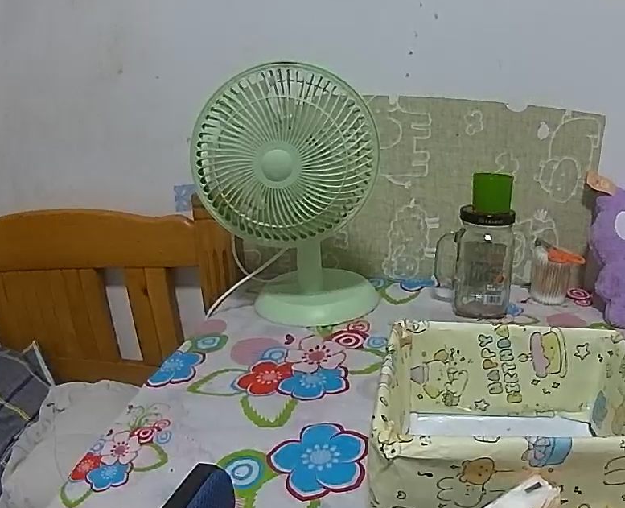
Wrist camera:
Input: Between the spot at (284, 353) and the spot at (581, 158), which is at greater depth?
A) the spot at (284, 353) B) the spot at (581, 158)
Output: B) the spot at (581, 158)
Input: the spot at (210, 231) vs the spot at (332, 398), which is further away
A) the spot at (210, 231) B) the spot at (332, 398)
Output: A) the spot at (210, 231)
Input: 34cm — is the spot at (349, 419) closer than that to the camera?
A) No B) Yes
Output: A) No
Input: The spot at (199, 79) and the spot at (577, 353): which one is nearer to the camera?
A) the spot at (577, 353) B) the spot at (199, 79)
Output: A) the spot at (577, 353)
